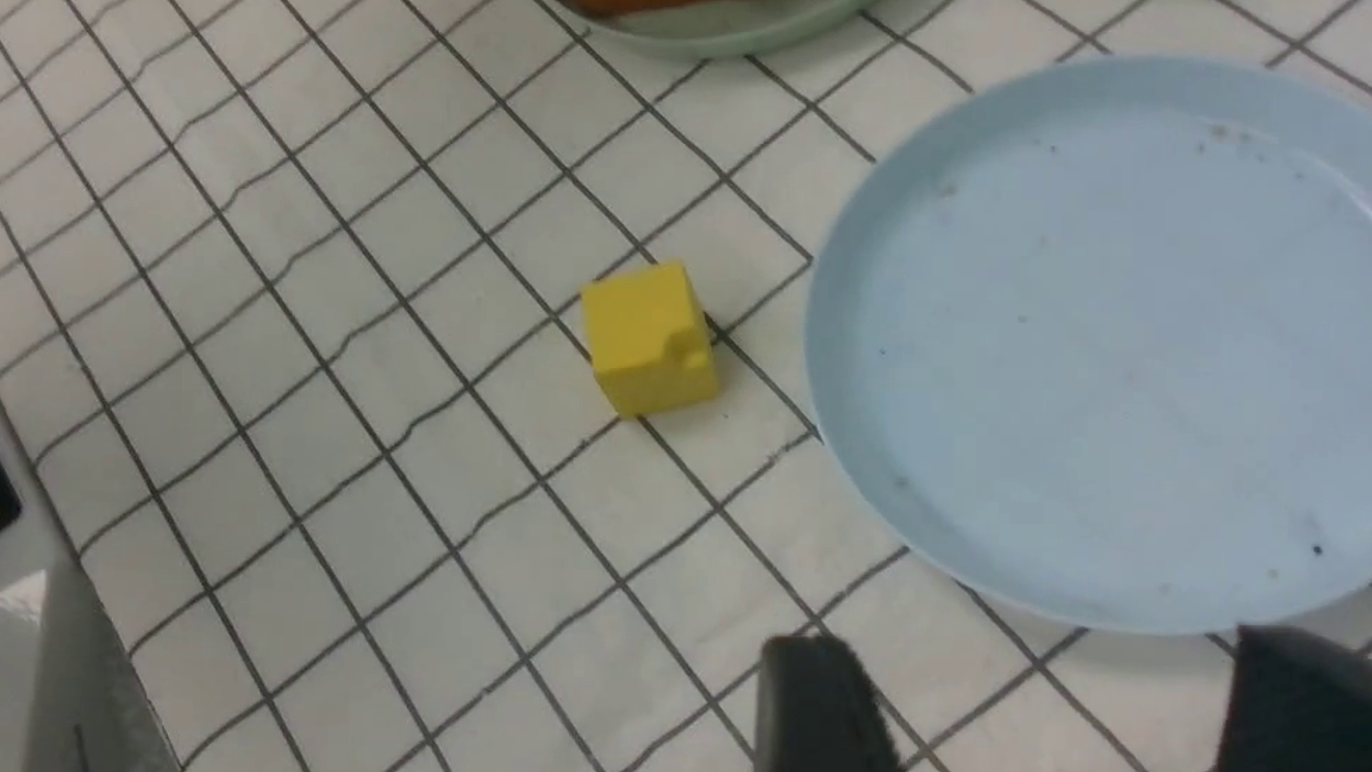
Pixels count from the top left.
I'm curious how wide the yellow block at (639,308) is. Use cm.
3.7cm
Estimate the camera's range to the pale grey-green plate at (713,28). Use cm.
48.6cm
